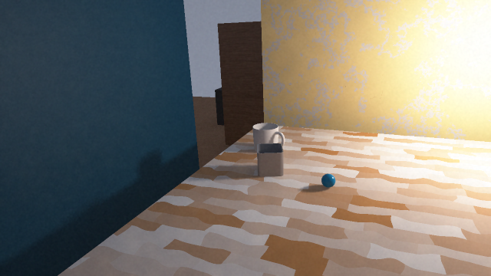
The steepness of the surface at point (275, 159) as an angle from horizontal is 90°.
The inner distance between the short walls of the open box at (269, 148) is 72 millimetres.
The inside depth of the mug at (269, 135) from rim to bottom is 69 millimetres.
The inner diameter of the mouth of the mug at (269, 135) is 80 millimetres.
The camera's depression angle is 18°.
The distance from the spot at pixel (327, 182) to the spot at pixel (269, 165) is 157 millimetres.
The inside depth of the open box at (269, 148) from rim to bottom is 64 millimetres.
